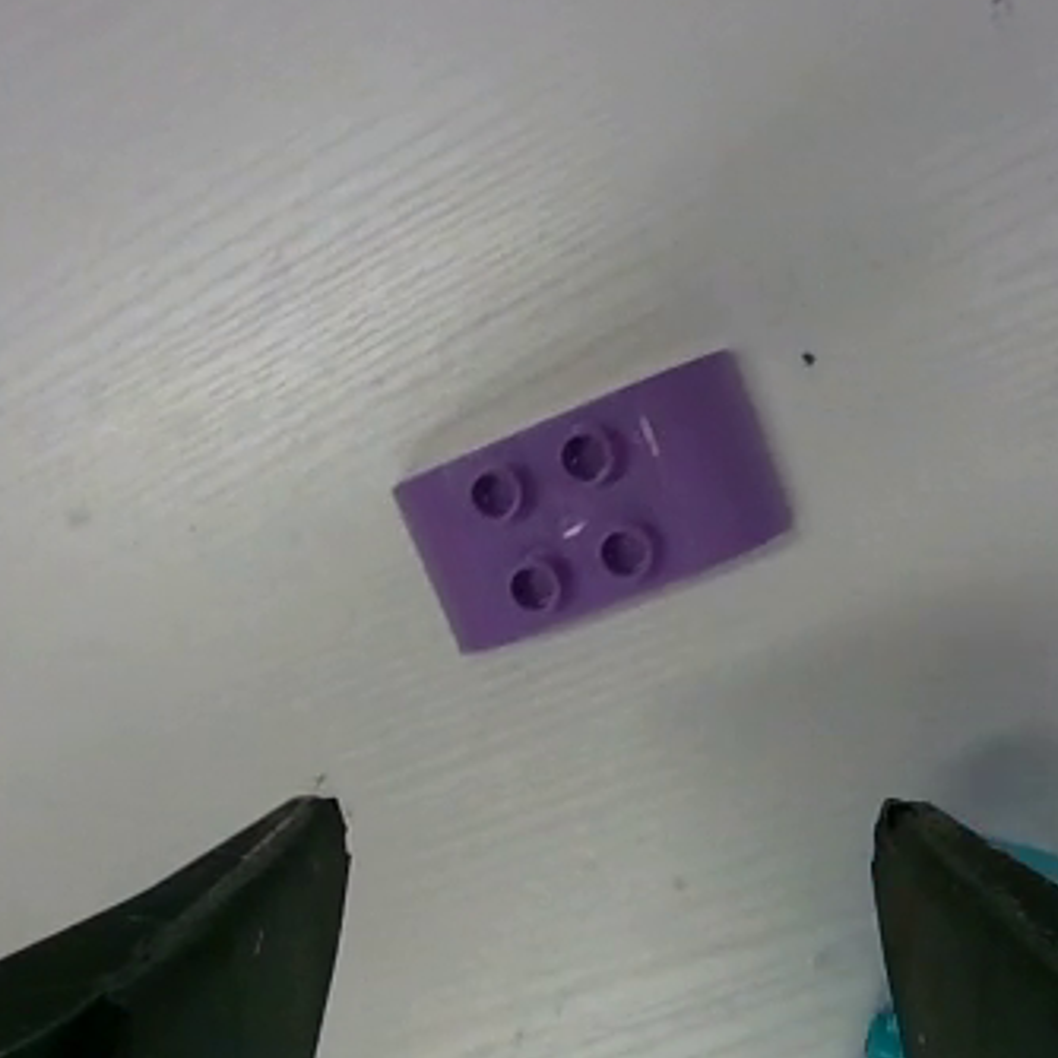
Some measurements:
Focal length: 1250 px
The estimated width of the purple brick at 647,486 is 3.1 centimetres.
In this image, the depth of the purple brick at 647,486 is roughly 19.4 centimetres.
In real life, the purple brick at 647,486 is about 5.9 centimetres long.
